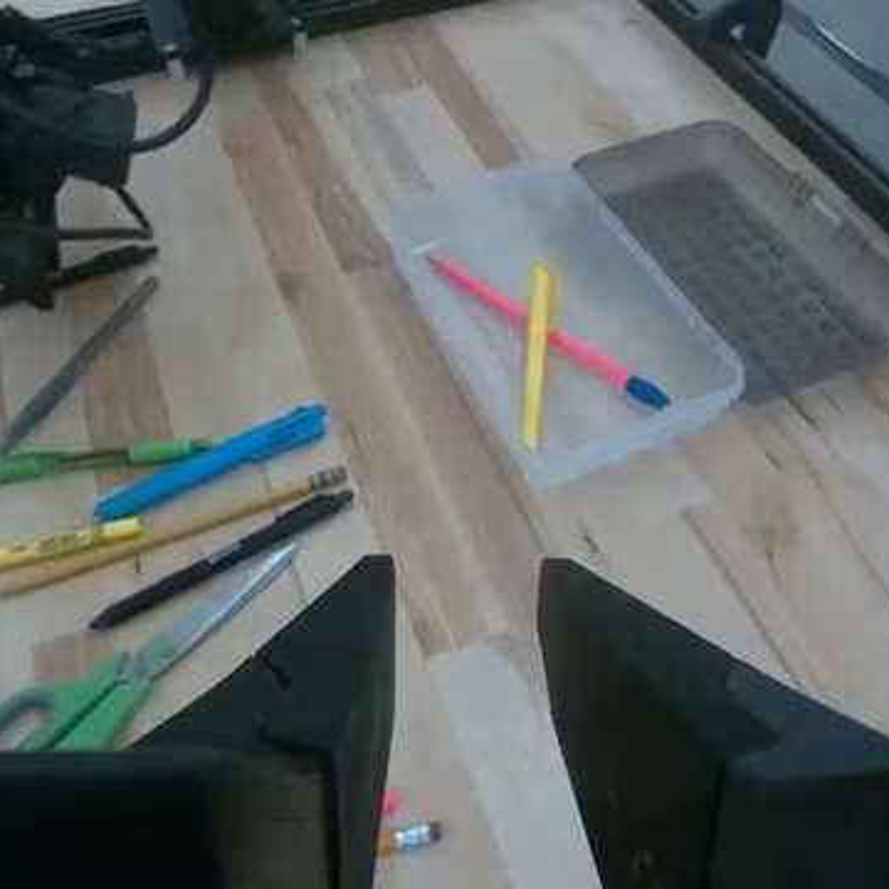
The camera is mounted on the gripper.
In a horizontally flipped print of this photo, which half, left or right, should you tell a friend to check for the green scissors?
Right

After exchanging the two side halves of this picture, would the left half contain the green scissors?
No

